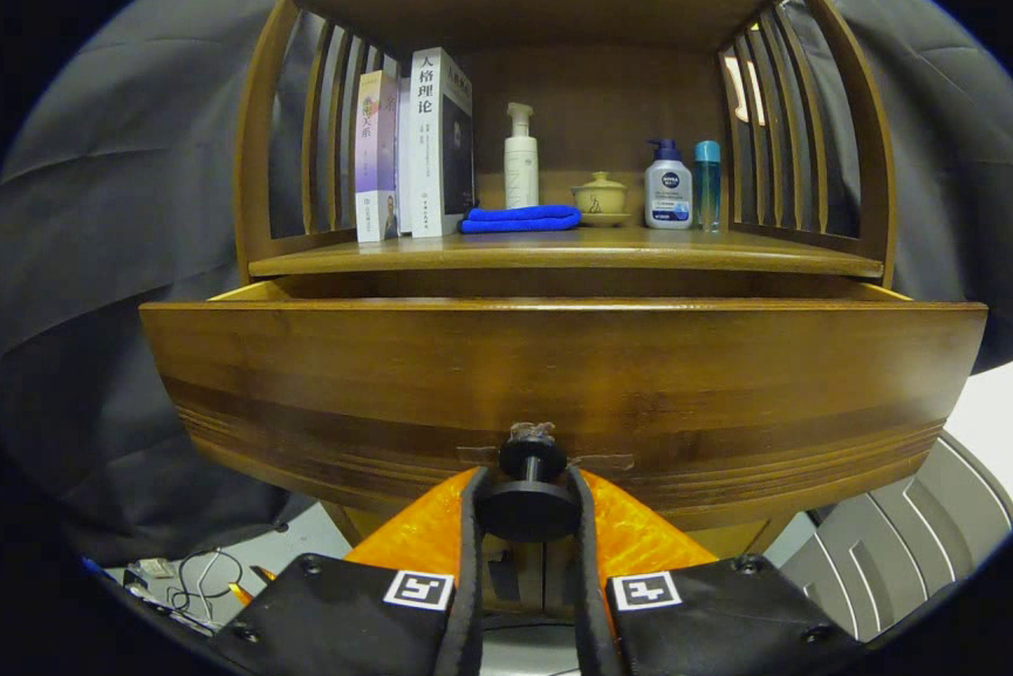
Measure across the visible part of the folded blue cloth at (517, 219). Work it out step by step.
Physical size ≈ 13.5 cm
Edge pixels: (461, 222), (582, 216)
Size in pixels = √((582 - 461)² + (222 - 216)²) = 121 px
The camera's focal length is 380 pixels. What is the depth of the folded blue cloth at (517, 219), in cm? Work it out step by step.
Distance = focal length × physical size / size in pixels = 380 × 13.5 / 121 = 42.4 cm
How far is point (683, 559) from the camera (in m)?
0.075
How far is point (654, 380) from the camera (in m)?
0.153
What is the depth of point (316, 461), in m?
0.185
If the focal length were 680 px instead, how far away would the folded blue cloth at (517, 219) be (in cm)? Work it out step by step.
Distance = focal length × physical size / size in pixels = 680 × 13.5 / 121 = 75.9 cm
